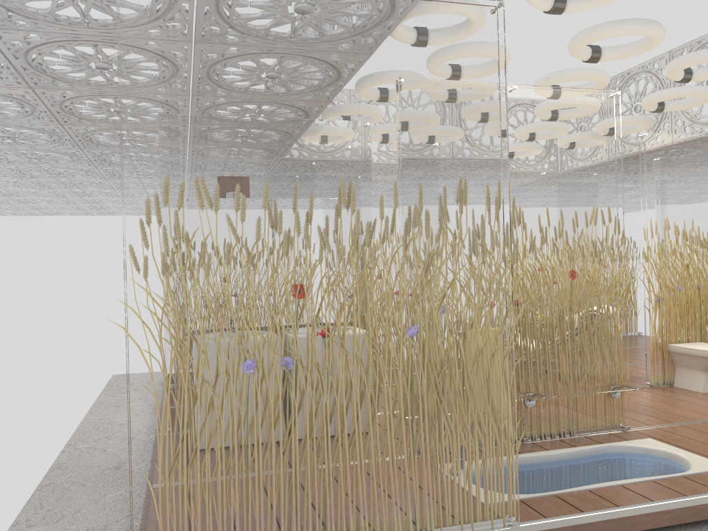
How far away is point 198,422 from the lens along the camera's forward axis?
8.56 feet

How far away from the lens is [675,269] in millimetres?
6332

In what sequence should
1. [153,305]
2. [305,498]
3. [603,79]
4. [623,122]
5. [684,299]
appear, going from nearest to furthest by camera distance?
[153,305]
[305,498]
[603,79]
[684,299]
[623,122]

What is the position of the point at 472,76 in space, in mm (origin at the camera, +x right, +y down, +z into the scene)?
(576, -918, 2977)

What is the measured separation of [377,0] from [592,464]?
3.20 metres

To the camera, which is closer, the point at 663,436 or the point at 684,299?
the point at 663,436

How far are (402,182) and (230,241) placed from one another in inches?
33.2

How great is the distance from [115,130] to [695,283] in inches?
245

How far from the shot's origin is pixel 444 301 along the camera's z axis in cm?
292

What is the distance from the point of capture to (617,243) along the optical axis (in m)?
4.67

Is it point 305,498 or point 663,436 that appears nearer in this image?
point 305,498

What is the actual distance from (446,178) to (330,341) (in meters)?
0.95

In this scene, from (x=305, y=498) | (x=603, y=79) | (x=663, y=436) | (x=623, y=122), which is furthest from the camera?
(x=623, y=122)

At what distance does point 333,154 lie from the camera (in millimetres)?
2783

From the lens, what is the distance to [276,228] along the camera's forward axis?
8.89 ft

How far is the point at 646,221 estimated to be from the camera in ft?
20.5

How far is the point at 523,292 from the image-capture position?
445 cm

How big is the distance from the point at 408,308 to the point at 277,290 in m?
0.62

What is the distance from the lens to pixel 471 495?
2.95m

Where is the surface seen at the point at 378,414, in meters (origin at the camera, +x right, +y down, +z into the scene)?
(0.11, 0.69, 2.83)

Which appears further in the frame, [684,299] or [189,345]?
[684,299]

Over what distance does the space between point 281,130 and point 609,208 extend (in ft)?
9.78

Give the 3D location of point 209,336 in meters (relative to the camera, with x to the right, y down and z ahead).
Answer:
(-0.62, 0.30, 2.63)
